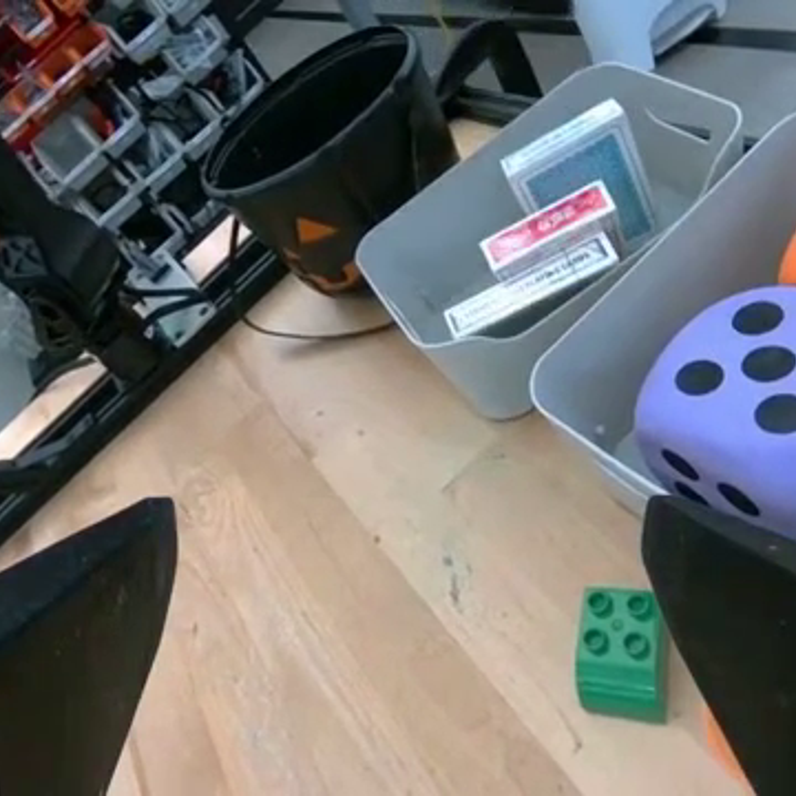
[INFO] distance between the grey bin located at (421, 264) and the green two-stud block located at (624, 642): 26.5 centimeters
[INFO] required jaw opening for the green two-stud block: 3.4 centimeters
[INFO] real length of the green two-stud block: 4.9 centimeters
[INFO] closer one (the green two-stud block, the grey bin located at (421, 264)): the green two-stud block
